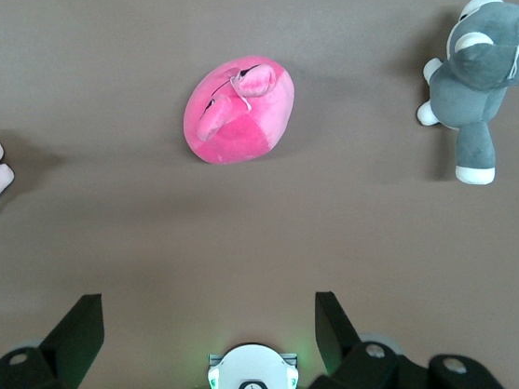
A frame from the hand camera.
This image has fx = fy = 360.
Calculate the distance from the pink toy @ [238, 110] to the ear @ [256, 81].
~51 mm
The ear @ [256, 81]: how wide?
~35 mm
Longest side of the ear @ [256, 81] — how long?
~54 mm
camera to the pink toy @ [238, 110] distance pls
~483 mm
